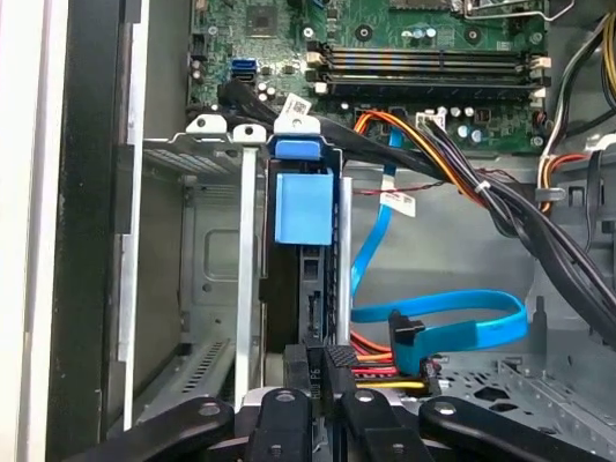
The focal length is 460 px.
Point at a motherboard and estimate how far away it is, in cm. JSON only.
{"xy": [329, 6], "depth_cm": 31.9}
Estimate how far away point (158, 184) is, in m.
0.26
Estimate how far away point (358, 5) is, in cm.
31.8
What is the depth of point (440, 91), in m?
0.29
